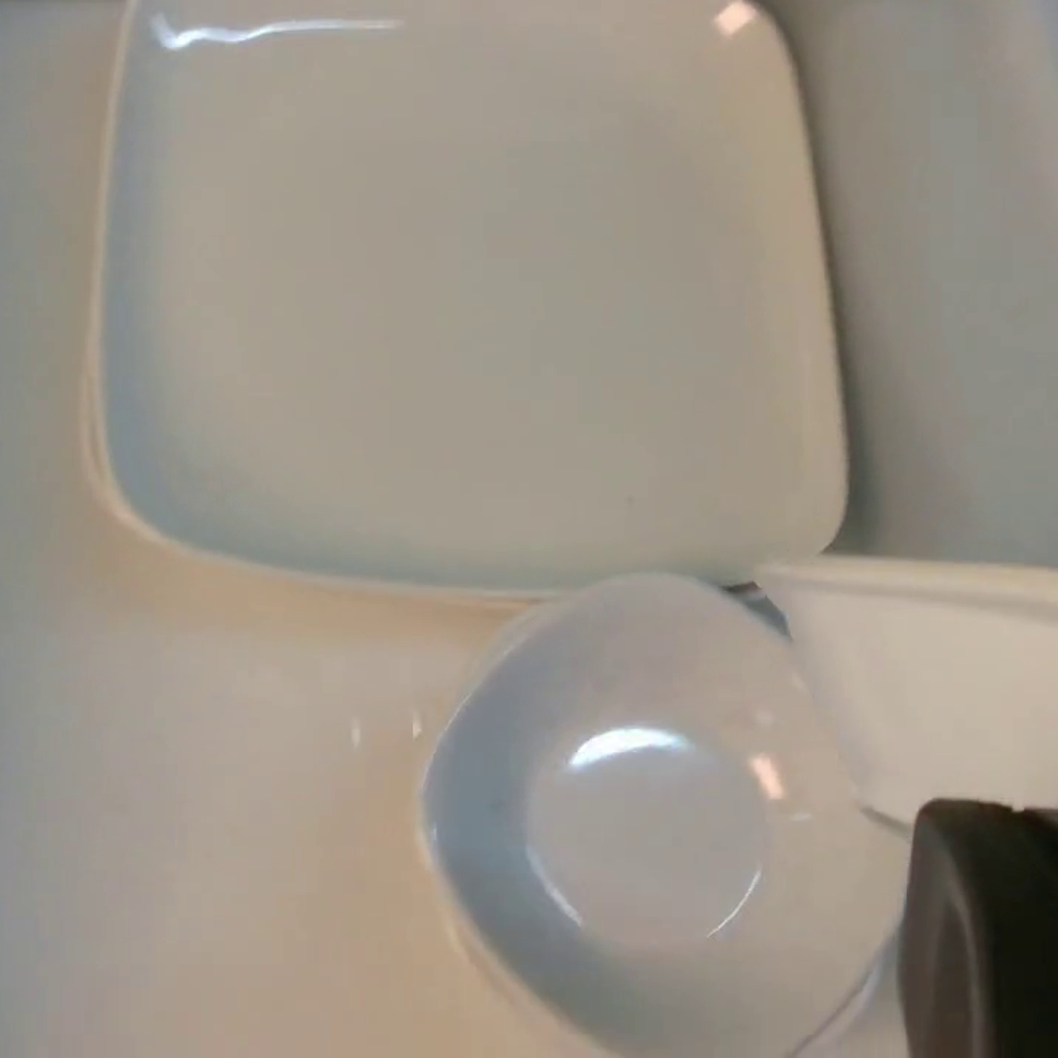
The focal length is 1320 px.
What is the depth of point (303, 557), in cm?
39.7
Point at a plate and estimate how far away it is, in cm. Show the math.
Position in the image: (465, 376)
Endpoints: (96, 298), (828, 298)
Size in the image = 828 − 96 = 732 px
True size ≈ 24.0 cm
Depth = focal length × true size / size in the image = 1320 × 24.0 / 732 = 43.3 cm
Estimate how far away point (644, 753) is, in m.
0.38
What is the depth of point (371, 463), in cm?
41.7
